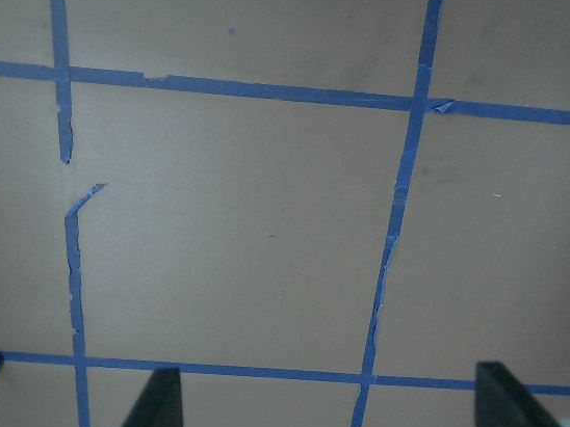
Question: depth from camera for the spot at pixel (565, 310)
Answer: Approximately 399 mm.

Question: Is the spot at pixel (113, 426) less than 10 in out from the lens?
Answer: No.

